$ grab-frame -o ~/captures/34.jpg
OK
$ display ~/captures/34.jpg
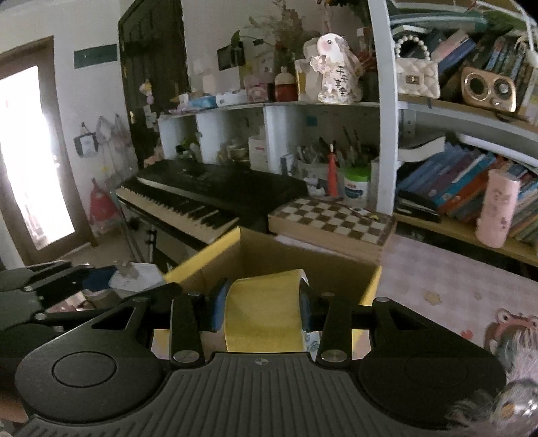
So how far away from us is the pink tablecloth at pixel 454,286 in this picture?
0.361 m

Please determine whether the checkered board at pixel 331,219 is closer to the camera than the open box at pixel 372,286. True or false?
false

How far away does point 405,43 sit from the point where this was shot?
0.370 m

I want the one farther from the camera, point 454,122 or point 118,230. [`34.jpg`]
point 118,230

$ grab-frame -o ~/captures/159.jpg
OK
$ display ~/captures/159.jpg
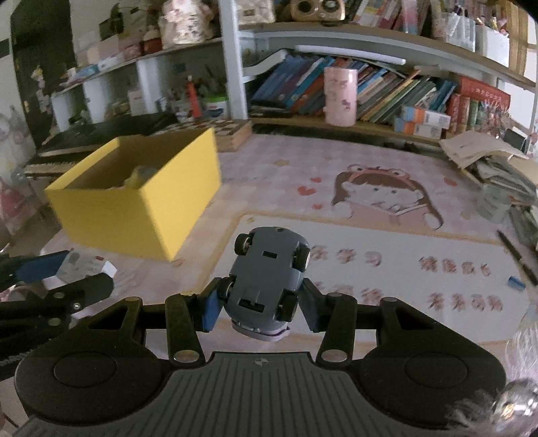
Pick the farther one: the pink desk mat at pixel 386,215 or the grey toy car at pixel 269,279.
the pink desk mat

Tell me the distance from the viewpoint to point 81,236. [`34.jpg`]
2.018 m

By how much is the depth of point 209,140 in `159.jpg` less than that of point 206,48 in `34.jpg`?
0.661 m

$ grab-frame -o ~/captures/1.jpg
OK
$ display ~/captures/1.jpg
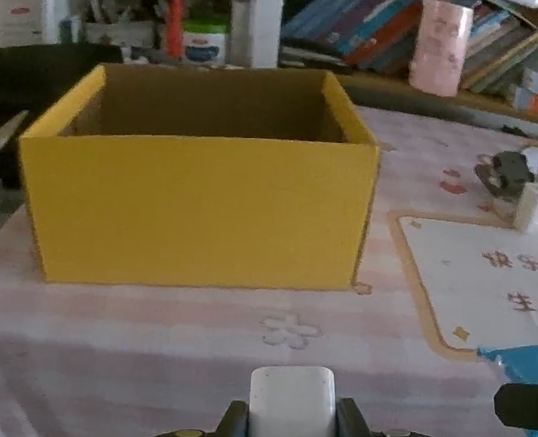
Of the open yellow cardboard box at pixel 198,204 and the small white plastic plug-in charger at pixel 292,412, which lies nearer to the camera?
the small white plastic plug-in charger

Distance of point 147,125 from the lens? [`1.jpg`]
0.482 m

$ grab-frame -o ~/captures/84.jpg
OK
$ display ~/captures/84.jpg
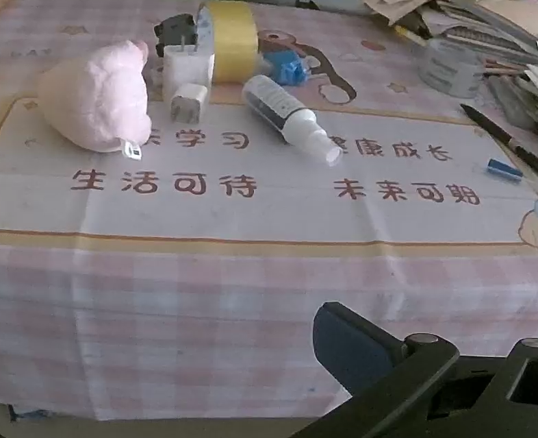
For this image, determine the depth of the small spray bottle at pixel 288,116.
0.410 m

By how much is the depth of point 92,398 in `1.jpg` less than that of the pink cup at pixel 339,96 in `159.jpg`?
0.252 m

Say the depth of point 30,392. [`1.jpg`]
0.311 m

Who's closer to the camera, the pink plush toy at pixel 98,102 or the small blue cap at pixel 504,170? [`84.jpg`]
the pink plush toy

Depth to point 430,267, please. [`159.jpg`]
0.276 m

